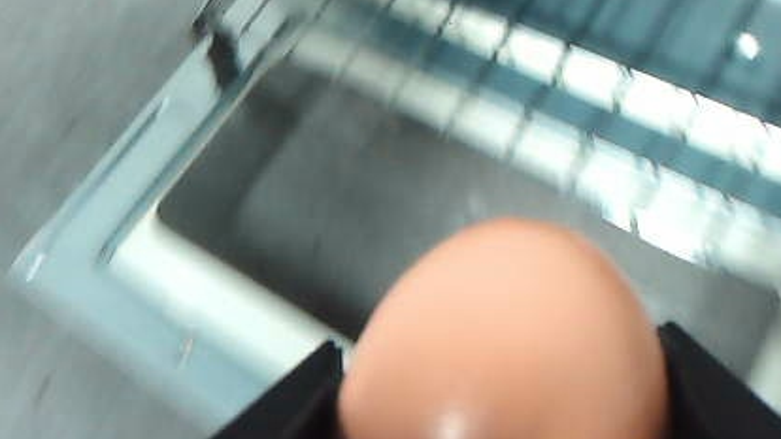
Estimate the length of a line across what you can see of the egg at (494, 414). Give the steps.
Physical span ≈ 3.8 cm
Endpoints: (338, 414), (664, 414)
Span in pixels = 664 − 338 = 326 px
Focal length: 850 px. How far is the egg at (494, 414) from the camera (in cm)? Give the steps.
Depth = focal length × physical span / span in pixels = 850 × 3.8 / 326 = 9.9 cm
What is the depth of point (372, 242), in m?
0.352
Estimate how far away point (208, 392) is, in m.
0.333
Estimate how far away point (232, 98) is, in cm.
39.8
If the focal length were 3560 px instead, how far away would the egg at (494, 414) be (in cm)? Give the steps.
Depth = focal length × physical span / span in pixels = 3560 × 3.8 / 326 = 41.5 cm
